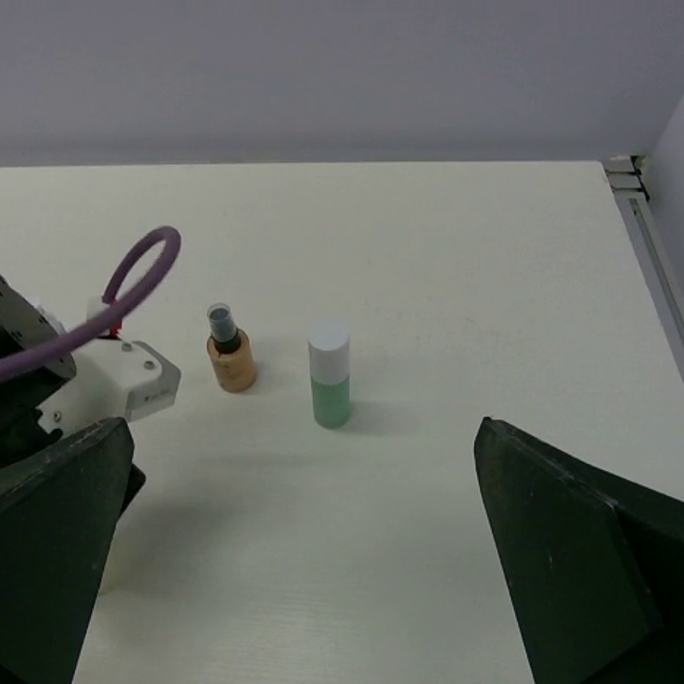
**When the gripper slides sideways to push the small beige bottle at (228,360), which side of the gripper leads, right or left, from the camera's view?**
left

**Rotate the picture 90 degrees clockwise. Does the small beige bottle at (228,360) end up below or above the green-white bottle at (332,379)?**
above

